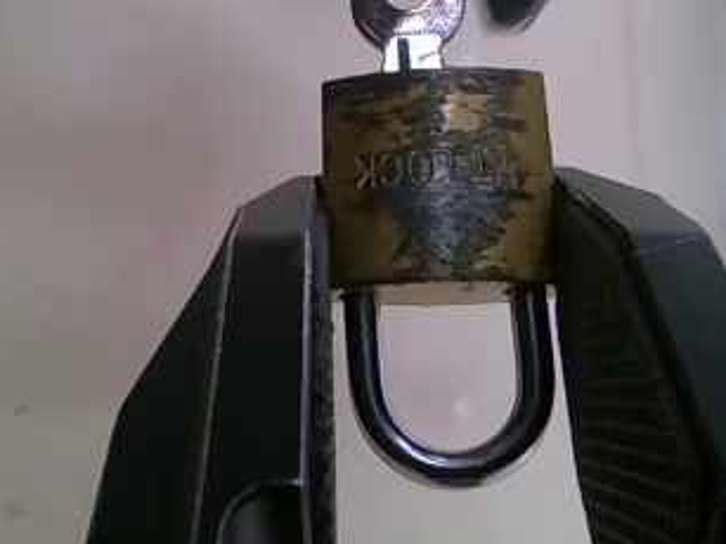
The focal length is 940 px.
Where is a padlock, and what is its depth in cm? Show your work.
Pixel: (436, 152)
Edges: (329, 219), (549, 219)
Apparent size = 549 - 329 = 220 px
True size ≈ 2.2 cm
Depth = focal length · true size / apparent size = 940 · 2.2 / 220 = 9.4 cm
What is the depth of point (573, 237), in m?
0.09
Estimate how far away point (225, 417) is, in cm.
6.4
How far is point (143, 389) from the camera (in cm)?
6.7
